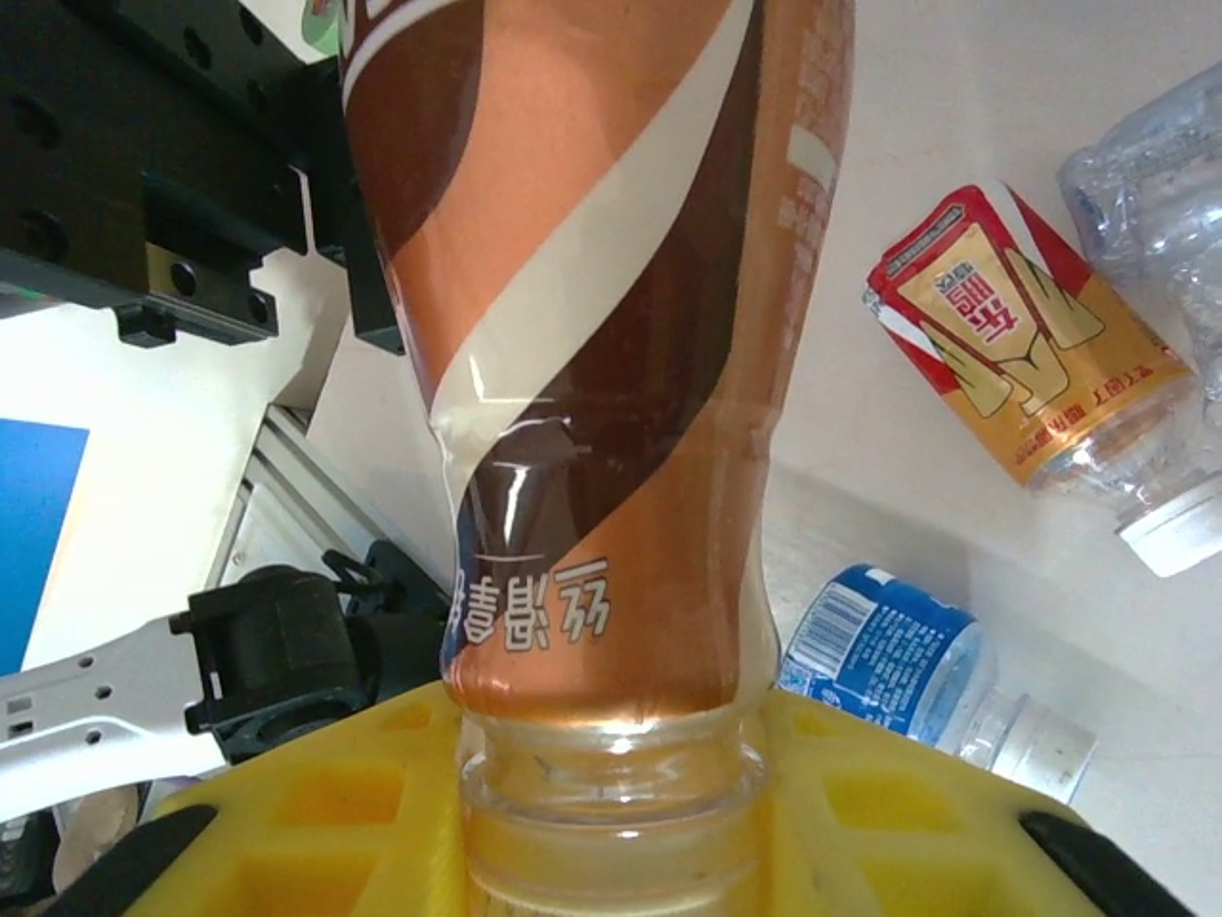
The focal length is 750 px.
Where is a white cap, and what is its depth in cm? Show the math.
Pixel: (1177, 533)
Edges: (1168, 502), (1202, 560)
Apparent span = √((1202 - 1168)² + (560 - 502)²) = 67 px
Real span ≈ 1.9 cm
Distance from the camera = focal length · real span / apparent span = 750 · 1.9 / 67 = 21.3 cm
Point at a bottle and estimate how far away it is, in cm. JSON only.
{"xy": [881, 650], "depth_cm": 23.8}
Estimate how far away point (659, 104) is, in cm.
6.3
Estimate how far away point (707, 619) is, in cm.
7.0
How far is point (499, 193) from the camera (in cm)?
6.4
